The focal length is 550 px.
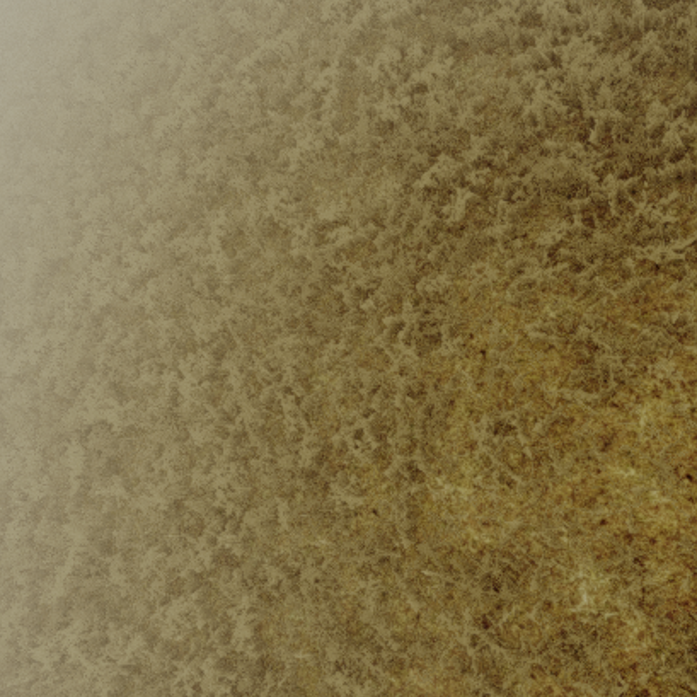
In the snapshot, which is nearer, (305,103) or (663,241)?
(663,241)

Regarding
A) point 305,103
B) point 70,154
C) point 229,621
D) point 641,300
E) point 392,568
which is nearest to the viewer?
point 641,300

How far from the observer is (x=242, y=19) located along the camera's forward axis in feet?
34.5

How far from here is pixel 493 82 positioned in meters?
7.91

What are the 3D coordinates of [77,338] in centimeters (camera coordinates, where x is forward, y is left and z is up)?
(1038, 533, 22)

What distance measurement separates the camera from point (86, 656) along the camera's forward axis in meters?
8.58

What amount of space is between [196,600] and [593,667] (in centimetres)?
508

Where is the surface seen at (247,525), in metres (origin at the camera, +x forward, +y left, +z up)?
(7.68, 1.41, -2.41)

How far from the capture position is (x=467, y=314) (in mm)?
6868

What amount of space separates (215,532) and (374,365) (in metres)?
3.41

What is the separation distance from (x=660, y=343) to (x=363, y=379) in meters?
3.43

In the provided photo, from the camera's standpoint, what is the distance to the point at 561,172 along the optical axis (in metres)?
6.70

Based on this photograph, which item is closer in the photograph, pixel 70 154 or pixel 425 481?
pixel 425 481

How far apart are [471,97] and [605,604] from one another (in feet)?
21.5

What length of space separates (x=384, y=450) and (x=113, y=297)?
6.47 metres

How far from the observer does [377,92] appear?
8.69 meters

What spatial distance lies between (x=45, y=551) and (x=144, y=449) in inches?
110

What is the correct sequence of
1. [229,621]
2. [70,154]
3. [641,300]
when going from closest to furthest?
1. [641,300]
2. [229,621]
3. [70,154]

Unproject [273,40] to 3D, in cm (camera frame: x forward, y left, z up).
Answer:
(987, 144, 590)

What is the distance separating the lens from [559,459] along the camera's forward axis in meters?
6.55

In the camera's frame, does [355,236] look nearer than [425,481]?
No

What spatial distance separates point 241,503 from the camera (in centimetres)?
807

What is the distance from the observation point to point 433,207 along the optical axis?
7960 millimetres
